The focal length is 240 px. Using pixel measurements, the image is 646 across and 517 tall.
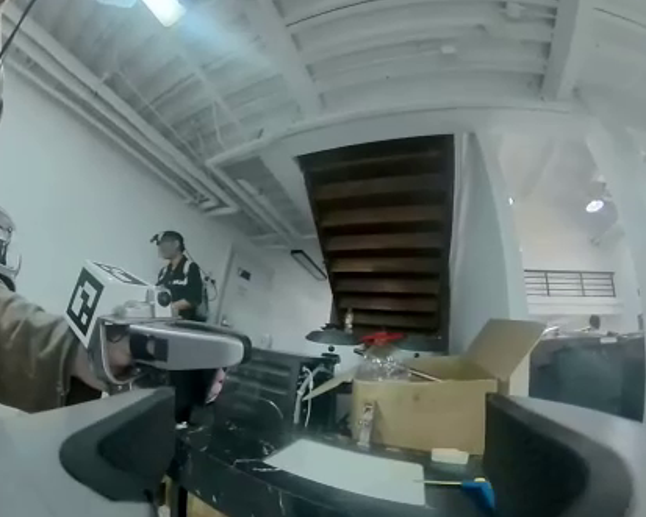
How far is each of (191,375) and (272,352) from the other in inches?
42.01

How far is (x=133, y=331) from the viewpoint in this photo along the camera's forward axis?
16.7 centimetres

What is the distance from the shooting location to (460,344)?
1907 millimetres

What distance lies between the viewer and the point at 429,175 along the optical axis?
192.3cm

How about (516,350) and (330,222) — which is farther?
(330,222)

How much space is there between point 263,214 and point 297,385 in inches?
82.71

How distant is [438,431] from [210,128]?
2.644m

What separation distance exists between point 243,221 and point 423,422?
3141mm

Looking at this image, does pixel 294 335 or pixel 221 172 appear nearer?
pixel 221 172

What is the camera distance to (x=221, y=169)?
6.863 feet

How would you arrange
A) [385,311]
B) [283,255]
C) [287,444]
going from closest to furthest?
[287,444]
[385,311]
[283,255]

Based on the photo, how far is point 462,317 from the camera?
1.960 metres

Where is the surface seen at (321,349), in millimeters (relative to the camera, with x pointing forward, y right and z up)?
(1875, -11, -755)

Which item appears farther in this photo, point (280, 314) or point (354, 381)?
point (280, 314)

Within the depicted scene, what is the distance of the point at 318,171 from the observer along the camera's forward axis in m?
2.081

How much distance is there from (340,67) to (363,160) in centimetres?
73.7

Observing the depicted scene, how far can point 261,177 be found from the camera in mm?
2359

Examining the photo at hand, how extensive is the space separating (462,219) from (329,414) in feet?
6.657

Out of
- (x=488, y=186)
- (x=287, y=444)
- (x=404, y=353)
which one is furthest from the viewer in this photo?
(x=404, y=353)

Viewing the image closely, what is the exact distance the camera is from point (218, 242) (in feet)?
9.368

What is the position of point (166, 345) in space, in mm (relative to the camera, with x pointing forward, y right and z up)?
(166, -130, -71)

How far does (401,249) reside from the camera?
229.2 centimetres

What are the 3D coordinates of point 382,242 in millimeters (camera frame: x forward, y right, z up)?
(2328, 592, 160)
